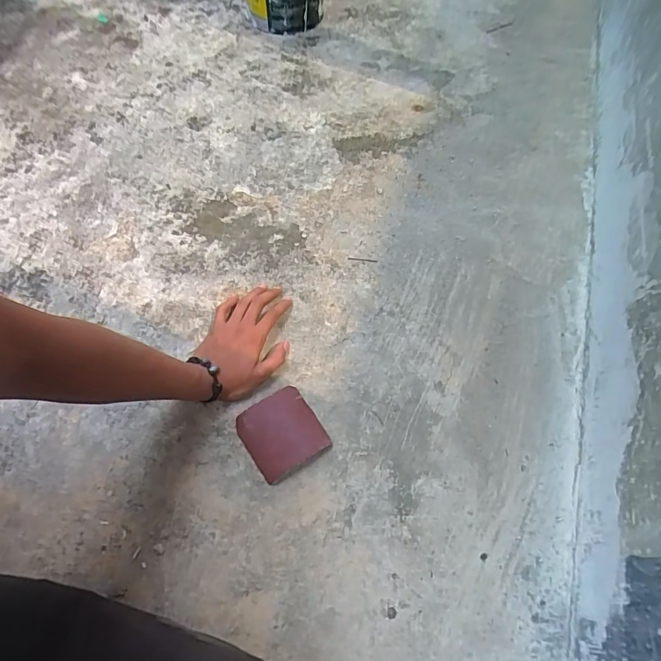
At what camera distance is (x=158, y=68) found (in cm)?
86.6

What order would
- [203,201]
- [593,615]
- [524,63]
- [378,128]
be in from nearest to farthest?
[593,615] < [203,201] < [378,128] < [524,63]

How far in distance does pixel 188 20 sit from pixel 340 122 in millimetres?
427

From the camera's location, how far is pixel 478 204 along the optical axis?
78.2 centimetres

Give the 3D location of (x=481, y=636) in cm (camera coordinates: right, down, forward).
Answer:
(17.0, 34.5, 49.0)

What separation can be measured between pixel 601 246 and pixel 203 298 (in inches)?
25.13

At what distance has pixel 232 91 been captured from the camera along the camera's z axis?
0.855m

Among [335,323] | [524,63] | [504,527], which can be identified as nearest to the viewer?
[504,527]

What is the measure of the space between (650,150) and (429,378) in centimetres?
44.4

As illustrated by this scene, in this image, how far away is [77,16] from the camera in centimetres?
93.1

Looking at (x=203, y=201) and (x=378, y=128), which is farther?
(x=378, y=128)

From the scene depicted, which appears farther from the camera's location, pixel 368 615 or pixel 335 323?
pixel 335 323

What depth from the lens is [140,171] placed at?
0.765 metres

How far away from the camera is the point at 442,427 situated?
59.1 centimetres

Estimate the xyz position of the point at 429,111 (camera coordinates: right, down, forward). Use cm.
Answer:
(19.9, -44.0, 87.3)

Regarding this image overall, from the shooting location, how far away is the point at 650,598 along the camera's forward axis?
388 mm

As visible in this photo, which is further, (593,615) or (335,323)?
(335,323)

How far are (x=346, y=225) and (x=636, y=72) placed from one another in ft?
1.839

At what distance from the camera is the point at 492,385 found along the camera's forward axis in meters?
0.626

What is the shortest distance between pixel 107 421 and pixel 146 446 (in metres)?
0.065

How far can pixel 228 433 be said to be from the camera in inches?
22.89

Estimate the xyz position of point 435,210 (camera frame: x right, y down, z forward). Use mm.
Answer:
(187, -215, 776)

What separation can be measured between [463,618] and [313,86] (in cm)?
93.3
